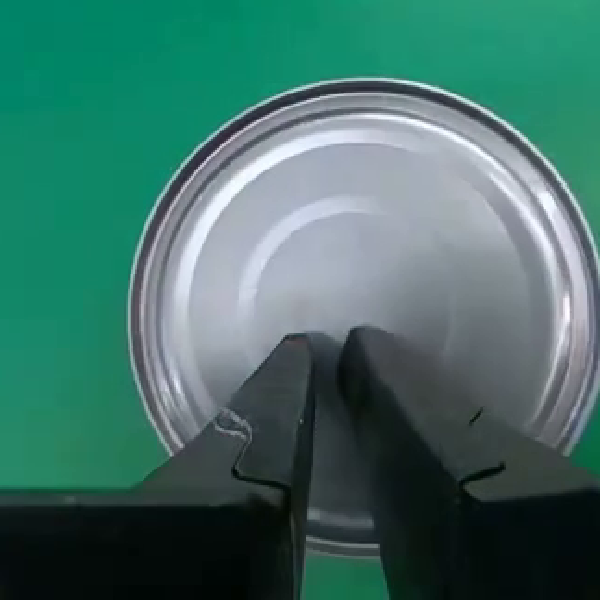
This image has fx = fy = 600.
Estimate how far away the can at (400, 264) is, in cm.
10.8
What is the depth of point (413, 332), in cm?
10.8
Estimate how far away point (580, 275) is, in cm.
10.5
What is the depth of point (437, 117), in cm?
10.9
